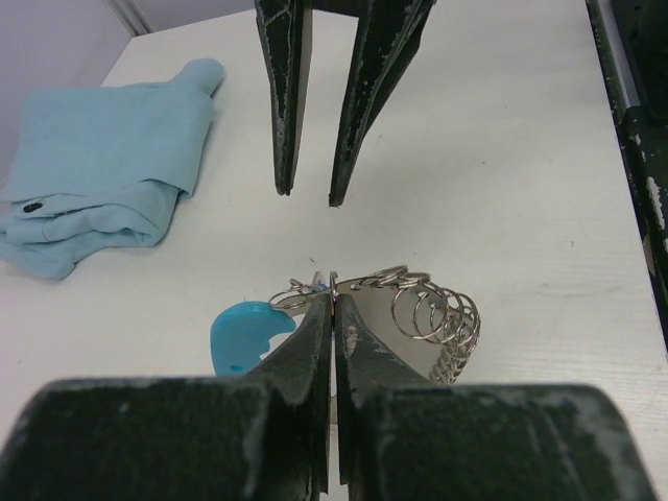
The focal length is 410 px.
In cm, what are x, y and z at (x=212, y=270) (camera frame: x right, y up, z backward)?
(-12.1, -2.0, -38.5)

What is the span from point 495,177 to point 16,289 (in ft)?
1.714

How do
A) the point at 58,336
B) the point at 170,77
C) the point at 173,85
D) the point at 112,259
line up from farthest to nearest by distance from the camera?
1. the point at 170,77
2. the point at 173,85
3. the point at 112,259
4. the point at 58,336

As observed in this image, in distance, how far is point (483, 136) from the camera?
1.231 ft

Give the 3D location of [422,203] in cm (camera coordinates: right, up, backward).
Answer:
(7.1, 4.1, -35.6)

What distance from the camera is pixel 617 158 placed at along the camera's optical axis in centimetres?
32.5

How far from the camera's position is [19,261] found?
439mm

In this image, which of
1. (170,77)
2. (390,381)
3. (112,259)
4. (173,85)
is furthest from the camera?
(170,77)

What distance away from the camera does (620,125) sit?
343mm

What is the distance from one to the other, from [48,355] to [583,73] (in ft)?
1.900

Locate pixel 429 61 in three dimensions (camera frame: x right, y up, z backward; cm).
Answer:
(10.0, 21.1, -45.4)

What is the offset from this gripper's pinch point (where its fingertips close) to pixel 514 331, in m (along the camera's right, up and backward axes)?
(0.122, -0.037, -0.130)

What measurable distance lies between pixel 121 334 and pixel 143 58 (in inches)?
19.74

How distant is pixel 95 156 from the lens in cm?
47.2

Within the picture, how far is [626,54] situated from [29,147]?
65.2 cm

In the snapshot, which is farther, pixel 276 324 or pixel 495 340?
pixel 495 340

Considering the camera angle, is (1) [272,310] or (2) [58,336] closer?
(1) [272,310]

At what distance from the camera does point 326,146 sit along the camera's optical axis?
429 mm

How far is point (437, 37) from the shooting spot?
0.472 meters

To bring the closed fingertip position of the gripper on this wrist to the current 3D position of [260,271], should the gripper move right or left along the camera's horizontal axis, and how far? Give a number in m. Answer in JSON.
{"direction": "left", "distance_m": 0.070}

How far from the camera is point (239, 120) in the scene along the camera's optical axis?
0.498 metres

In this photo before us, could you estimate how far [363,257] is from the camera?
0.345 metres

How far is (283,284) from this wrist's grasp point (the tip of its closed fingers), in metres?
0.210

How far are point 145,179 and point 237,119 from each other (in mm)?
139

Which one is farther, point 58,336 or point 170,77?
point 170,77

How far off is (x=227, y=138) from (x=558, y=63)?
0.365 metres

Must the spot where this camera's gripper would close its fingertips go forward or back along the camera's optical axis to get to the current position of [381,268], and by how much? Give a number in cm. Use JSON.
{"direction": "forward", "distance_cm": 18.4}
